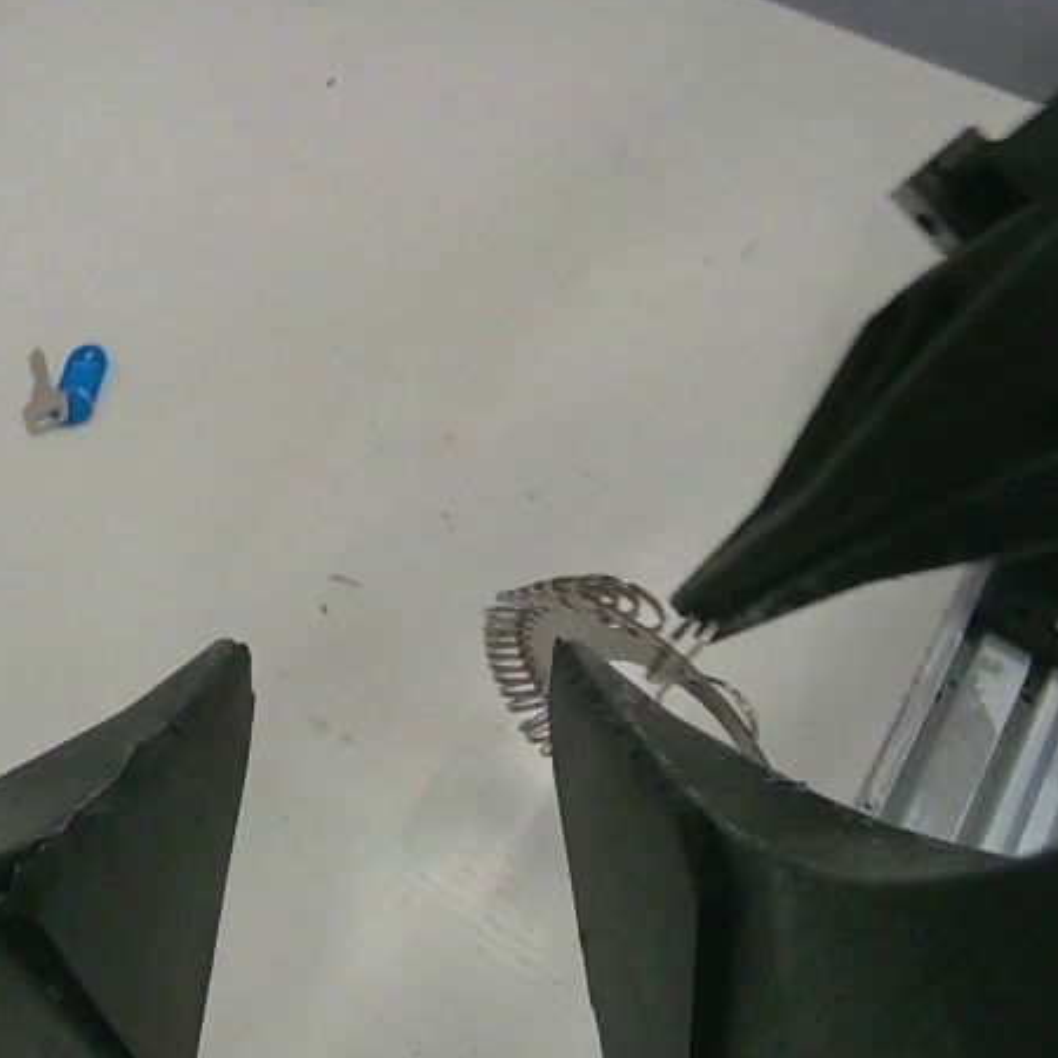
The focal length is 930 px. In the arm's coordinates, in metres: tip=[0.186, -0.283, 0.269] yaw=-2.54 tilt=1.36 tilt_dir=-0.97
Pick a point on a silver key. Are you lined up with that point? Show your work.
Silver key: at (43, 414)
Where the gripper would land if it went straight down: (409, 875)
Gap right in the image ≈ -0.186 m
Gap up in the image ≈ 0.219 m
Image right, in the arm's axes = (cos(yaw), sin(yaw)) = (cos(-2.54), sin(-2.54)) = (-0.824, -0.566)
Image up, in the arm's axes = (-sin(yaw), cos(yaw)) = (0.566, -0.824)
Move = gap right × image right + gap up × image up = -0.186 × (-0.824, -0.566) + 0.219 × (0.566, -0.824) = (0.277, -0.075) m
Target = tip + move = (0.186, -0.283) + (0.277, -0.075) = (0.463, -0.358) m
Length of the move = √(0.277² + (-0.075)²) = 0.287 m
Lined up (within 0.02 m)? 0.287 ≥ 0.02, so no
